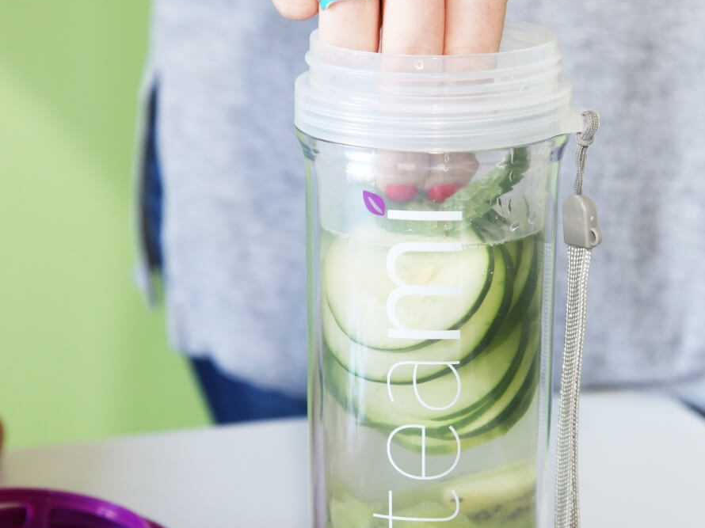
Taking its longest dimension, the clear plastic lid at (437, 96) measures about 81 millimeters.
